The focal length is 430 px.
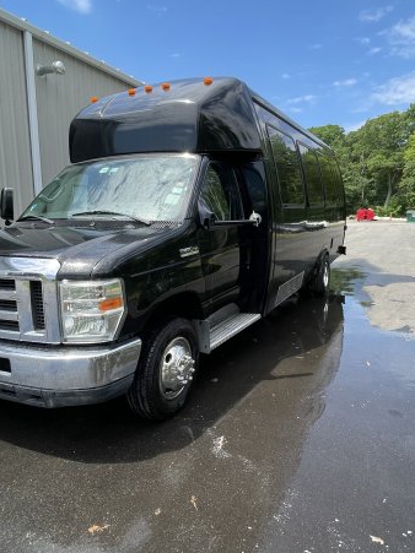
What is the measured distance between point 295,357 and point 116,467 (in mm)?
2608

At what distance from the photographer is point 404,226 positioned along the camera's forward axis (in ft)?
128

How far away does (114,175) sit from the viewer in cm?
407

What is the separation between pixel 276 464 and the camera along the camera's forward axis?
2.91m

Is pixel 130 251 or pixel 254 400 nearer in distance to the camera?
pixel 130 251

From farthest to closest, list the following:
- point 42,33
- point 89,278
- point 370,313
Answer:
point 42,33 > point 370,313 > point 89,278

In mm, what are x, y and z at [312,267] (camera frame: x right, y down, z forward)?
(1722, -150, 7000)

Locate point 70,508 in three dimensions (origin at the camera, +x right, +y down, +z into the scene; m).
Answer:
(-0.78, 1.32, 2.51)

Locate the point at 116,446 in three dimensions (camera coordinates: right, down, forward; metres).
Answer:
(-0.65, 1.21, 3.10)

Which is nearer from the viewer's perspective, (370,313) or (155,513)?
(155,513)

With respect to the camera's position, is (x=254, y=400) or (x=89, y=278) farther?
(x=254, y=400)

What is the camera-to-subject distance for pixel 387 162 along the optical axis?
7198cm

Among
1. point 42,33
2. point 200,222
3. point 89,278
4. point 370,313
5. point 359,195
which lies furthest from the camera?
point 359,195

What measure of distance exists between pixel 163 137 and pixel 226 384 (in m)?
2.44

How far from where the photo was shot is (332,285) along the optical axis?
942 cm

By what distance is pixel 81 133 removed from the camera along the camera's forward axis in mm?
4740

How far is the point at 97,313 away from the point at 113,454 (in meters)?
1.04

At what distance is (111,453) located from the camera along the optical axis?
3.03m

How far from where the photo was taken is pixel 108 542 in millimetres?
2255

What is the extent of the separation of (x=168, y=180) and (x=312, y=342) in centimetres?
286

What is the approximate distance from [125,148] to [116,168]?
0.32m

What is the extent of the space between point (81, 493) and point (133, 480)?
312 mm

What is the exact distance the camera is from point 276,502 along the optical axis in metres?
2.54
